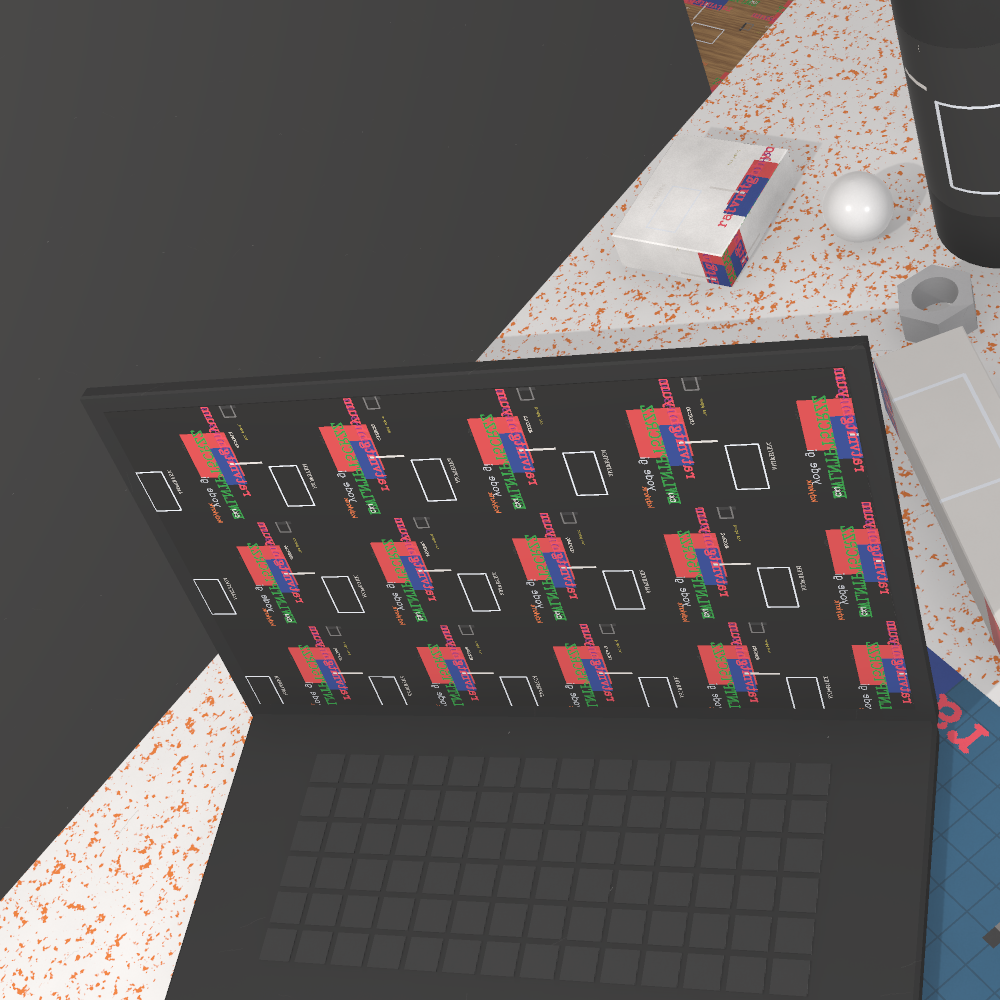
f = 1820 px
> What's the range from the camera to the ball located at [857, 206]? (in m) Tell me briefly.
About 1.013 meters from the camera.
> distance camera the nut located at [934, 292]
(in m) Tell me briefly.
0.990 meters or so.
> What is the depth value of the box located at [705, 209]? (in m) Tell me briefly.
It's about 1.061 meters away.
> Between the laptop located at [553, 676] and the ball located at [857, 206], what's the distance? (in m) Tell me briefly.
My estimate is 0.331 meters.
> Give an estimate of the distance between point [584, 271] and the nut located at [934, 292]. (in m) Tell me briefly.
roughly 0.217 meters
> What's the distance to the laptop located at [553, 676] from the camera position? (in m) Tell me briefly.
I'd say 0.876 meters.
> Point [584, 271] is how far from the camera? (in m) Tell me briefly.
It's 1.102 meters away.
